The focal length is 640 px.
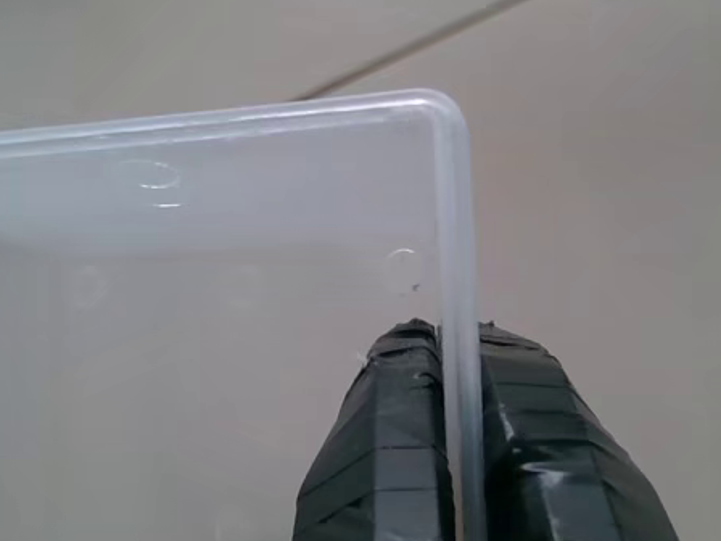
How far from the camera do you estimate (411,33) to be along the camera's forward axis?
0.187 m

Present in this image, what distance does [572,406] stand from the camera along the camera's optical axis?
0.067 metres

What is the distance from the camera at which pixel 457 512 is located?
0.227ft

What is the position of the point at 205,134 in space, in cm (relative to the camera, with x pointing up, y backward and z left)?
(2.0, -9.3, 2.2)

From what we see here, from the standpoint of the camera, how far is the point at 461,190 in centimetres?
8.3

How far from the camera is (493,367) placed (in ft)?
0.240

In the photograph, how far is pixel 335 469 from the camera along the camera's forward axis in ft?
0.211

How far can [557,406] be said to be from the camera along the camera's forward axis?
67 millimetres

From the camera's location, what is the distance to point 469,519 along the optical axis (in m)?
0.069

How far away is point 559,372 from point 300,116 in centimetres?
4.9

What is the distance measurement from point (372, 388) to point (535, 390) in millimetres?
18

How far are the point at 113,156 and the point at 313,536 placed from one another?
2.63 inches

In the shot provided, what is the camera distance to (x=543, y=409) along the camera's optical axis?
6.7 centimetres

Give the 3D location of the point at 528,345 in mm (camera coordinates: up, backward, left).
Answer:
(-9, -78, -21)

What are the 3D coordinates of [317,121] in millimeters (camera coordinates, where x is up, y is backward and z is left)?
(21, -90, 6)

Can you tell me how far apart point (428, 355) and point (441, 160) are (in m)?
0.026

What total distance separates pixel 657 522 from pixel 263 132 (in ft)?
0.228
